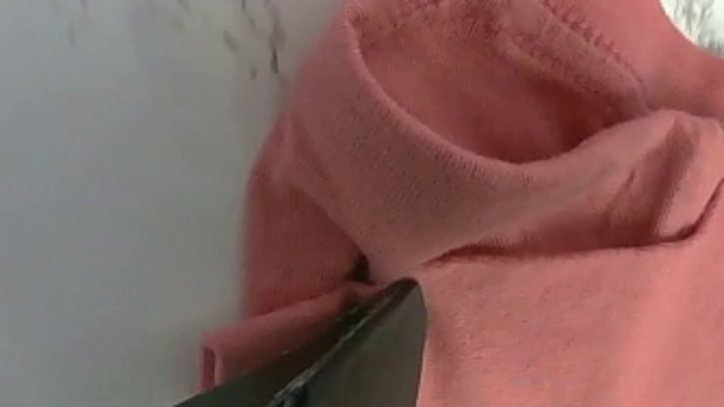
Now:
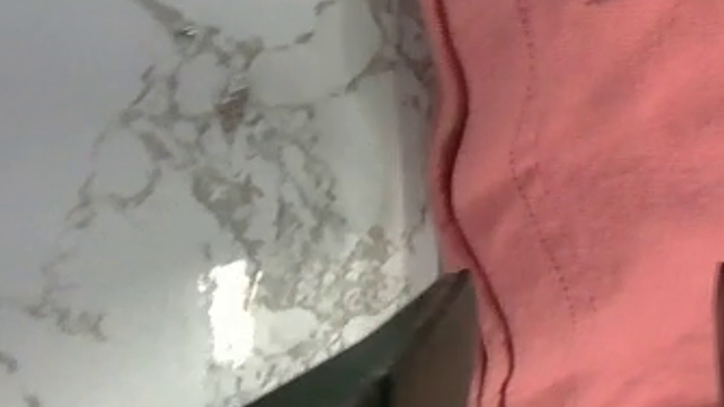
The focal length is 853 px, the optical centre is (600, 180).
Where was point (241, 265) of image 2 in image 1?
out of view
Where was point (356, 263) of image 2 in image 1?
out of view
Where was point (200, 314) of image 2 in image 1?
out of view
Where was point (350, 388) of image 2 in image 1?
on the gripper
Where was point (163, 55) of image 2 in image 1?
out of view
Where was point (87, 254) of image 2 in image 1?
out of view
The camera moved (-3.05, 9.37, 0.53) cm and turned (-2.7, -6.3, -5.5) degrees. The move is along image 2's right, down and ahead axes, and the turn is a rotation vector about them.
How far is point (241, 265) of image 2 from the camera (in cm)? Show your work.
Match in image 1: out of view, so can't triangulate
Estimated depth ≈ 14.3 cm
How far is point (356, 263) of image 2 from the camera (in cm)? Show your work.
Match in image 1: out of view, so can't triangulate
Estimated depth ≈ 15.9 cm
